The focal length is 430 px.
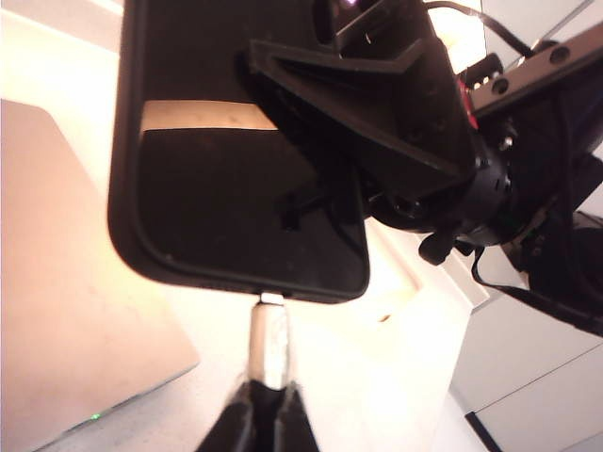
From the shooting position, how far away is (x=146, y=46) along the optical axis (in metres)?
0.098

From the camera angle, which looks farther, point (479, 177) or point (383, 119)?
point (479, 177)

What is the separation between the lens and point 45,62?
0.408m

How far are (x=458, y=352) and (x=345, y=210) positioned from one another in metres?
0.749

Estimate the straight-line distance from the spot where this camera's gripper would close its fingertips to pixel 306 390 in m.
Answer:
0.304

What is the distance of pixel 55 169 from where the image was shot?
11.48 inches

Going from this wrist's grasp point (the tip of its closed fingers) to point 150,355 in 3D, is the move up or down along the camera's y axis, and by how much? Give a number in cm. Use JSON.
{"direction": "down", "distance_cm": 3.7}

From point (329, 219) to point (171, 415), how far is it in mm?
195

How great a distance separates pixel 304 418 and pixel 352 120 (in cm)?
9.3

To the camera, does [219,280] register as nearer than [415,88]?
Yes

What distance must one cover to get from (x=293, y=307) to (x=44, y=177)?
0.264 m

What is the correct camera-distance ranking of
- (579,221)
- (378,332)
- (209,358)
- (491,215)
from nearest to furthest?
(491,215) → (579,221) → (209,358) → (378,332)

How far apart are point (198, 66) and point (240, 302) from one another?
0.997 ft

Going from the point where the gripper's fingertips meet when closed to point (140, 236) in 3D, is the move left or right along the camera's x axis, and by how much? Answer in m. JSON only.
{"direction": "left", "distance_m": 0.024}

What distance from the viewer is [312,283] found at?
0.116 m

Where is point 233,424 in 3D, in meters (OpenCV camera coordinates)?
(-0.014, 0.037, 0.081)

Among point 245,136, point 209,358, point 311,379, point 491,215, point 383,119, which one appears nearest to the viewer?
point 245,136

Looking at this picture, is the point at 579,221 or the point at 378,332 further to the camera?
the point at 378,332

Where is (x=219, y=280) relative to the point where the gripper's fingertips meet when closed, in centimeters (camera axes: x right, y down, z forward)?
(-1.1, -2.6, 0.0)

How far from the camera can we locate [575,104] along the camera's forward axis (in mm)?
204

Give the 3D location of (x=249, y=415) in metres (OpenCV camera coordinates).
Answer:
(-0.012, 0.037, 0.083)

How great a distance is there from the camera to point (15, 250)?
0.229m

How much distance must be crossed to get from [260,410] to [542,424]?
2.496m

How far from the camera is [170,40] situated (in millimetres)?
104

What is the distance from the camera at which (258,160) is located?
0.118 m

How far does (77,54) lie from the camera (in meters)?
0.465

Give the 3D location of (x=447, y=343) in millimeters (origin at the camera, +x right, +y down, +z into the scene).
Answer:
(252, 213, 786)
